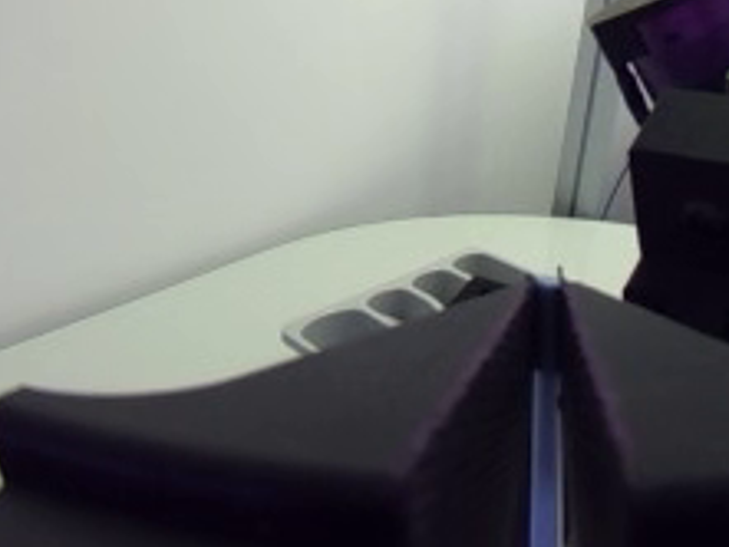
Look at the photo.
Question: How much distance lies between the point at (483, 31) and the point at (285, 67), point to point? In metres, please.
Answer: Approx. 0.409 m.

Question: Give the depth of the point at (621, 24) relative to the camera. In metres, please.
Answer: Approx. 0.220 m.

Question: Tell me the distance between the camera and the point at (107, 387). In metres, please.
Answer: Approx. 0.657 m.

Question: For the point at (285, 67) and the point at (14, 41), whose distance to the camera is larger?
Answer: The point at (285, 67).

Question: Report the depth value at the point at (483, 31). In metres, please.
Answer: Approx. 1.126 m.

